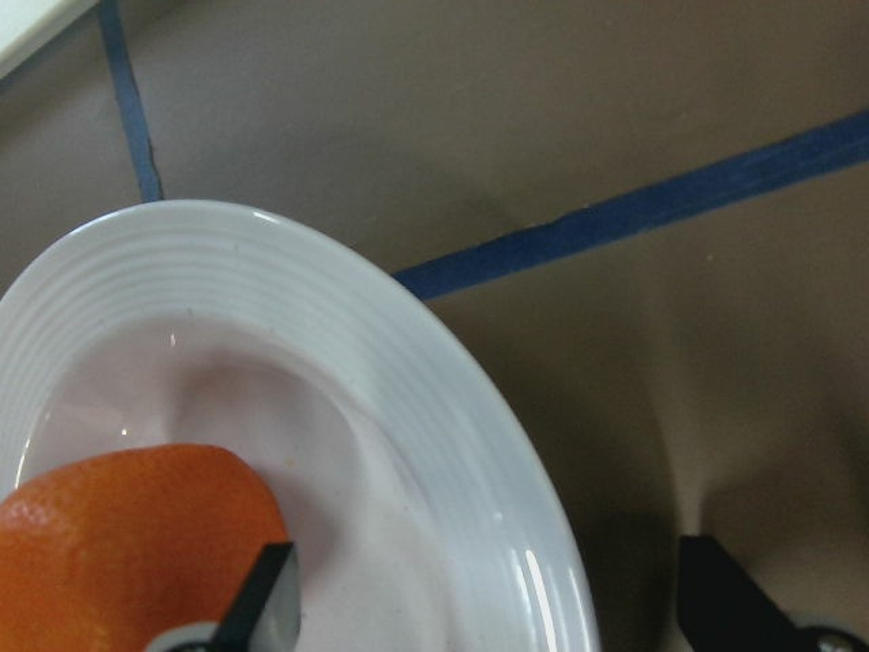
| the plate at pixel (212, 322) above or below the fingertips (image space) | Above |
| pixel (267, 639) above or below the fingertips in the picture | Below |
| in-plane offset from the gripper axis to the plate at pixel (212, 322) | Left by 7.4 centimetres, up by 5.7 centimetres |
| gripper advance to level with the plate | 2.0 centimetres |
